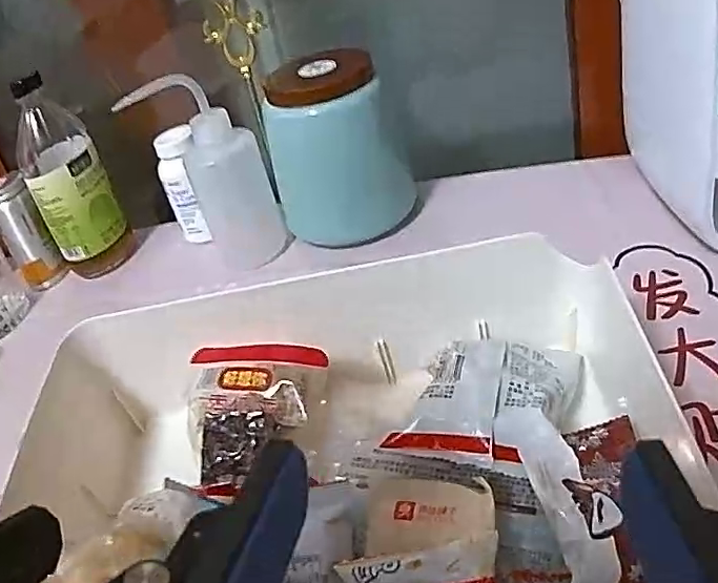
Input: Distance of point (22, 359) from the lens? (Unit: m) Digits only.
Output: 0.497
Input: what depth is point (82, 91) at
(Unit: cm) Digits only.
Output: 56.1
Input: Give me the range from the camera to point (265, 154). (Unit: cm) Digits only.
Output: 49.5
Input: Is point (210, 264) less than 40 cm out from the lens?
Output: No
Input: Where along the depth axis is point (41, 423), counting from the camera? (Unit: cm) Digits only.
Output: 30.7
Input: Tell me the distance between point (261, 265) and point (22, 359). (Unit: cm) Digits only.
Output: 22.7
